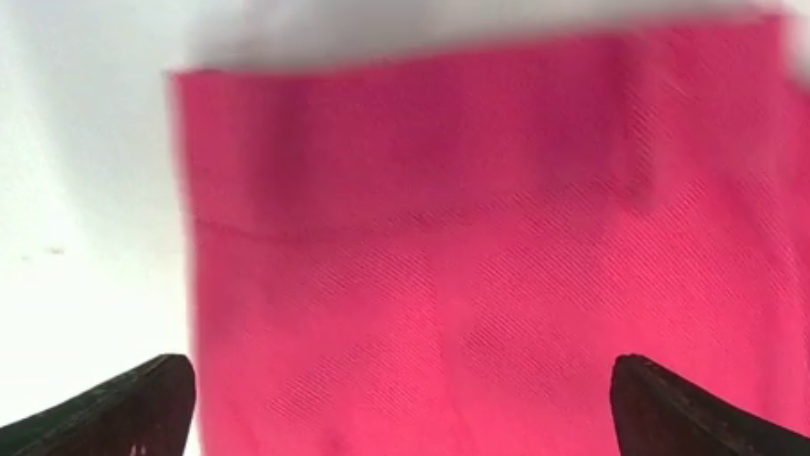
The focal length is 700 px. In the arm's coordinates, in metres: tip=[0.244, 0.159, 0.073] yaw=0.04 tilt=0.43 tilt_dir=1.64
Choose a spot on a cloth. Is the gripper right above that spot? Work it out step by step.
Cloth: at (440, 236)
Going straight down, the gripper lands at: (411, 247)
Gap right in the picture ≈ 0.009 m
Gap up in the picture ≈ 0.003 m
Picture right, in the arm's axes = (cos(yaw), sin(yaw)) = (cos(0.04), sin(0.04)) = (0.999, 0.040)
Picture up, in the arm's axes = (-sin(yaw), cos(yaw)) = (-0.040, 0.999)
Move = gap right × picture right + gap up × picture up = 0.009 × (0.999, 0.040) + 0.003 × (-0.040, 0.999) = (0.009, 0.003) m
New position = tip + move = (0.244, 0.159) + (0.009, 0.003) = (0.253, 0.162) m
Distance to move = √(0.009² + 0.003²) = 0.009 m
Lined up (within 0.02 m)? 0.009 < 0.02, so yes
